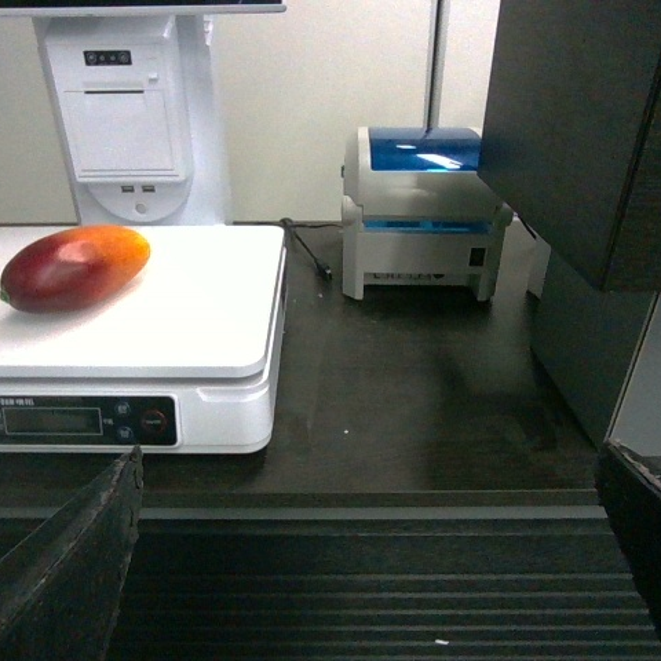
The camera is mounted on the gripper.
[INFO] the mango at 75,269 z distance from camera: 16 inches
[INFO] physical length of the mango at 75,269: 4 inches
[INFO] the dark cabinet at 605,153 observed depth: 11 inches
